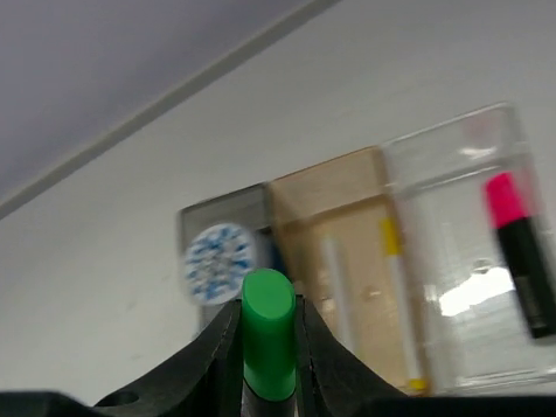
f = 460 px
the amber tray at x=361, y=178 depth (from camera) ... 0.33 meters
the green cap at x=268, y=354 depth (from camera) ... 0.13 meters
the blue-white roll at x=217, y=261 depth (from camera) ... 0.32 meters
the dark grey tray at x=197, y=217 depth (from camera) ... 0.35 meters
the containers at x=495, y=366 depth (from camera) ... 0.29 meters
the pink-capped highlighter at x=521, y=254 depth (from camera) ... 0.29 meters
